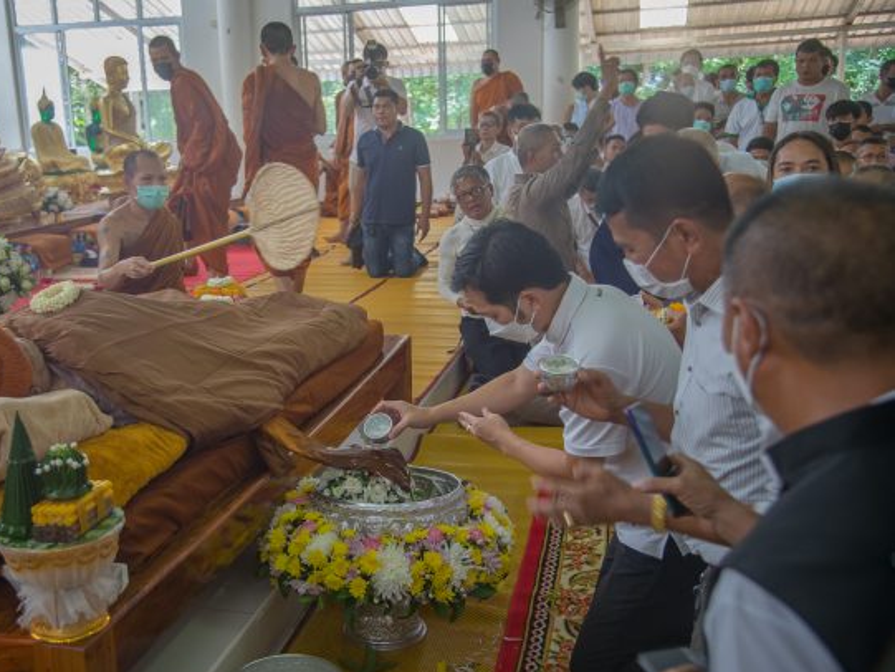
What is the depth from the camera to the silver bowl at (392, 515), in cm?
241.6
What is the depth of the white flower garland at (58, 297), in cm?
277.2
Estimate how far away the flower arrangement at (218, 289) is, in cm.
439.1
